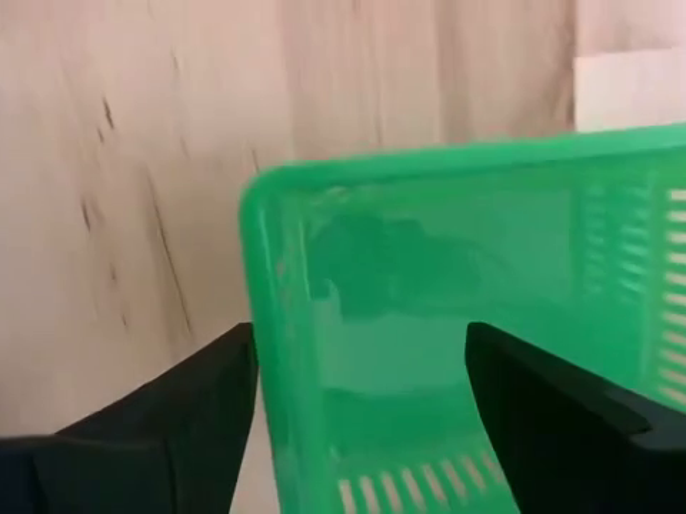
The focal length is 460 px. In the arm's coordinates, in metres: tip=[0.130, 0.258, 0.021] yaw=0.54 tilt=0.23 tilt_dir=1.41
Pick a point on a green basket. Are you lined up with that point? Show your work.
Green basket: at (596, 242)
Going straight down, the gripper lands at: (344, 303)
Error right in the picture ≈ 0.085 m
Error up in the picture ≈ 0.017 m
Picture right, in the arm's axes = (cos(yaw), sin(yaw)) = (cos(0.54), sin(0.54)) = (0.858, 0.514)
Picture up, in the arm's axes = (-sin(yaw), cos(yaw)) = (-0.514, 0.858)
Move = error right * picture right + error up * picture up = 0.085 * (0.858, 0.514) + 0.017 * (-0.514, 0.858) = (0.064, 0.058) m
New position = tip + move = (0.130, 0.258) + (0.064, 0.058) = (0.194, 0.316) m
Length of the move = sqrt(0.064^2 + 0.058^2) = 0.086 m
Lined up (within 0.02 m)? 0.086 >= 0.02, so no
